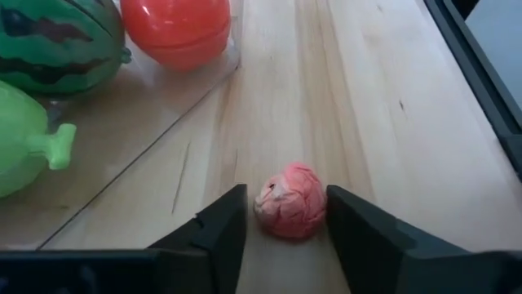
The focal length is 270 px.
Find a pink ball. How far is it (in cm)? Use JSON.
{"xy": [290, 200], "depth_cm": 9.5}
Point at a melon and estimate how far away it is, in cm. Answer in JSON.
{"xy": [64, 52], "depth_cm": 10.2}
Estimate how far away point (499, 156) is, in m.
0.127
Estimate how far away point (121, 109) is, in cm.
14.1
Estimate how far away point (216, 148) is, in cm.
13.0
